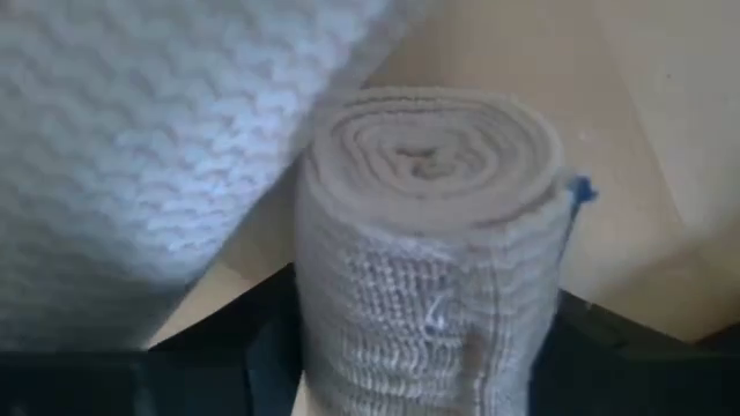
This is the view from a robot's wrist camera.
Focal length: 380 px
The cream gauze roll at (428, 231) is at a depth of 5.8 cm.
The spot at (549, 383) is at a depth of 7.5 cm.
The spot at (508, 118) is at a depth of 7.3 cm.
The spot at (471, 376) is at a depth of 6.4 cm.
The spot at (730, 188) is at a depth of 9.6 cm.
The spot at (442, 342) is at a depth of 6.2 cm.
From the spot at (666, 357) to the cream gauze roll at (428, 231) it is 3.7 cm.
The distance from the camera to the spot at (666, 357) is 5.1 cm.
